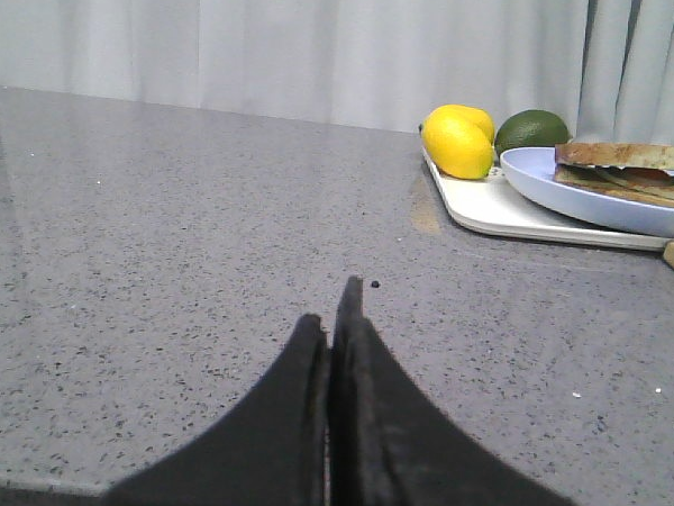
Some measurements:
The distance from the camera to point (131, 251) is 35.2 cm.
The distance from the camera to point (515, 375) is 26.8 cm.
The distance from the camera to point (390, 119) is 76.5 cm.
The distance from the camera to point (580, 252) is 42.2 cm.
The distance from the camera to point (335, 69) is 73.5 cm.
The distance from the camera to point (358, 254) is 37.7 cm.
